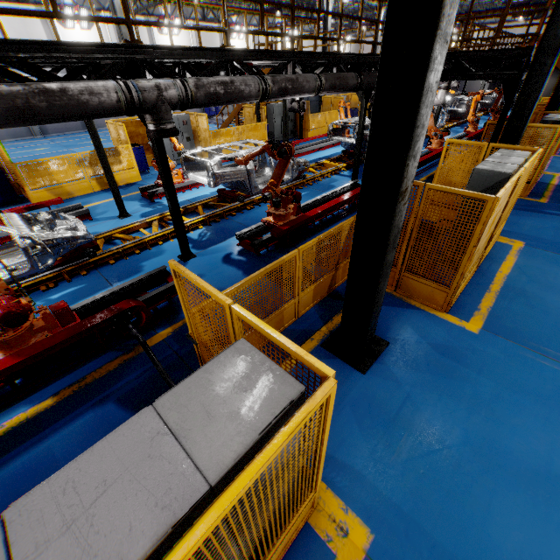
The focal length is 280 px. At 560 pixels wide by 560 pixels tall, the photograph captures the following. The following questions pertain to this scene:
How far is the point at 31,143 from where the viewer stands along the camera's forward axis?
20.6m

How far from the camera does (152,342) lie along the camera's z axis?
491cm

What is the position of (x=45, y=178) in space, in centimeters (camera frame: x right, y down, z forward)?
(-859, -371, 1028)

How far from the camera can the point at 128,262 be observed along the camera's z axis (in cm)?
707

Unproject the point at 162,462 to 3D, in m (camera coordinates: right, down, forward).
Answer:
(-0.58, 0.91, 1.39)

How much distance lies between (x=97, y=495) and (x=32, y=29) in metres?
32.0

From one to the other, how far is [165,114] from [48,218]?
4.30m

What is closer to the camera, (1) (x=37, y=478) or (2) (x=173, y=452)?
(2) (x=173, y=452)

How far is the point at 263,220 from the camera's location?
7.82m

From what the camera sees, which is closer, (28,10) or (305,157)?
(28,10)

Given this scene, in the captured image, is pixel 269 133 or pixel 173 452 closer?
pixel 173 452

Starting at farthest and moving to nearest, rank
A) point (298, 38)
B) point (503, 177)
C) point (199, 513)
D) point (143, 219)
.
point (143, 219)
point (298, 38)
point (503, 177)
point (199, 513)

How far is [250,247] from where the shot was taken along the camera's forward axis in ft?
23.5

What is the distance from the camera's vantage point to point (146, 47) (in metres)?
4.81

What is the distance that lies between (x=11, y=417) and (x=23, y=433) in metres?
0.38

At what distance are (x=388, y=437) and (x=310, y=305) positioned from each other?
257cm

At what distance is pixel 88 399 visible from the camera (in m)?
4.07

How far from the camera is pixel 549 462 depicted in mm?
3283

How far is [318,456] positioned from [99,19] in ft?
21.3

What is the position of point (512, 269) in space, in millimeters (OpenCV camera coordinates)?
(5315, -230, 6406)

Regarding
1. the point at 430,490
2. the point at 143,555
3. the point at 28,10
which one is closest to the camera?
the point at 143,555

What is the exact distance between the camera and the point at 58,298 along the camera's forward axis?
5949mm

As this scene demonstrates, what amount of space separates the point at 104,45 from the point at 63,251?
14.0 ft
